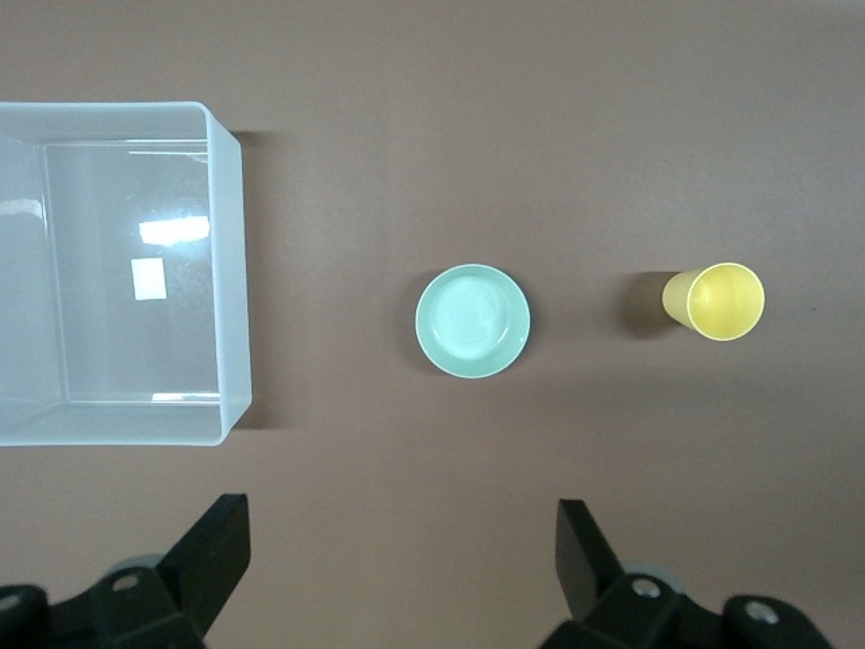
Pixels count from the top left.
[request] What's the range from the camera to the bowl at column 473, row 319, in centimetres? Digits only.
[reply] 59.2
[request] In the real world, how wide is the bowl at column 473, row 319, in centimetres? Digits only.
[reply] 12.8
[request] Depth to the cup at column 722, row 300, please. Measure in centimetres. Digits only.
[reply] 54.7
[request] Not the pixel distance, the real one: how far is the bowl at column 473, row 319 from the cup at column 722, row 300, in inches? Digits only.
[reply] 10.4
